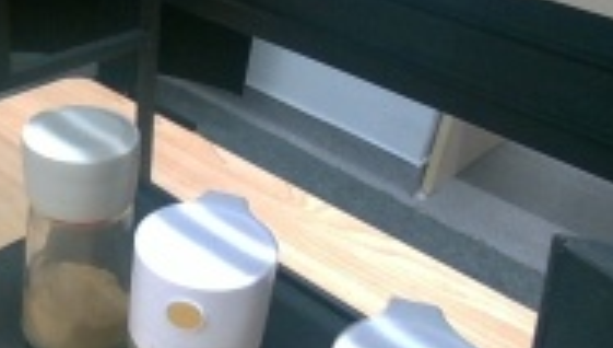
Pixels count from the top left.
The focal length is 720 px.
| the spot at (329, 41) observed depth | 383 millimetres |
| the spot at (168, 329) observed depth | 293 millimetres |
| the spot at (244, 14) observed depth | 419 millimetres |
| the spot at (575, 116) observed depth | 315 millimetres |
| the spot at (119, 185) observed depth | 341 millimetres |
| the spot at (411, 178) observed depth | 1895 millimetres |
